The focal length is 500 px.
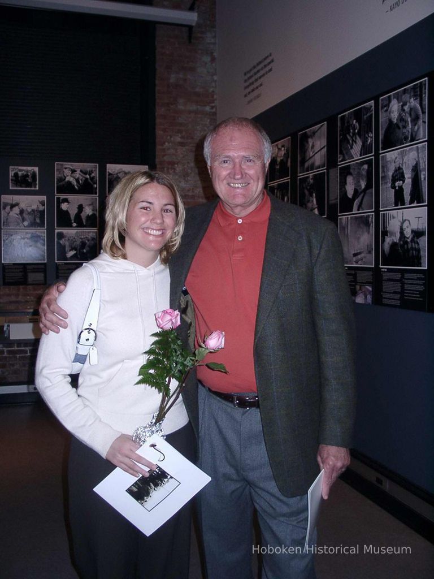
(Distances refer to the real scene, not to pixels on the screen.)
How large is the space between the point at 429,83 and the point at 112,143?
4209mm

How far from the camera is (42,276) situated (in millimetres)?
5895

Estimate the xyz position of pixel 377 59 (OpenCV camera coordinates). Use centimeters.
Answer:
(103, -148, 320)

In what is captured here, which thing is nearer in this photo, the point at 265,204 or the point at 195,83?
the point at 265,204

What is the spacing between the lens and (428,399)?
288cm

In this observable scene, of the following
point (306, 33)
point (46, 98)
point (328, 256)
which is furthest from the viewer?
point (46, 98)

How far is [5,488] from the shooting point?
3.64m

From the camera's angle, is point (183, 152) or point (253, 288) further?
point (183, 152)

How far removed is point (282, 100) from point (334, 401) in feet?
11.1

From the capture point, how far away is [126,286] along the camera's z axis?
67.3 inches

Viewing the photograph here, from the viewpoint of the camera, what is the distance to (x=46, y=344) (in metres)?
1.60

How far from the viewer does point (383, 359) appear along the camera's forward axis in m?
3.26

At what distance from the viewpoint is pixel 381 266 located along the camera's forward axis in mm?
3221

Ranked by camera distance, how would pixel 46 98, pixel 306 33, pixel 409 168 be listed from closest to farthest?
pixel 409 168 < pixel 306 33 < pixel 46 98

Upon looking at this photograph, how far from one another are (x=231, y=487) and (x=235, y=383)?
43cm

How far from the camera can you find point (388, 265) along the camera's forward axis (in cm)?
315

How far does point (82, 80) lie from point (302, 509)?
18.4 feet

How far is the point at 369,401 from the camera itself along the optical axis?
3.43 meters

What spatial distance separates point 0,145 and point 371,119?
440cm

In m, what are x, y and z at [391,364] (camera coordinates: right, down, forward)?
(1.12, 0.48, 3.18)

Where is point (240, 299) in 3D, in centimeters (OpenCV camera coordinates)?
(9, 4, 183)

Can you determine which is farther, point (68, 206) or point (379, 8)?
point (68, 206)

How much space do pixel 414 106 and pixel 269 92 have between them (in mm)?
2107
